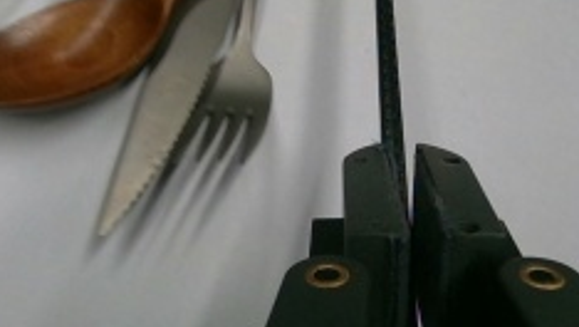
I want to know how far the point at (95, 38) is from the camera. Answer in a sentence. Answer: Along the camera's viewing axis, the point at (95, 38) is 6.7 inches out.
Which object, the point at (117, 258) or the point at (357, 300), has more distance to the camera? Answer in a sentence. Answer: Of the two, the point at (117, 258) and the point at (357, 300), the farther is the point at (117, 258).
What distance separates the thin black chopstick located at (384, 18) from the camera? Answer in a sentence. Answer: The thin black chopstick located at (384, 18) is at a depth of 5.4 inches.
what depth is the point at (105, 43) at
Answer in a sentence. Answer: Measured from the camera, the point at (105, 43) is 6.7 inches away.
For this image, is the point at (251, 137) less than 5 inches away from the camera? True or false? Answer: False.
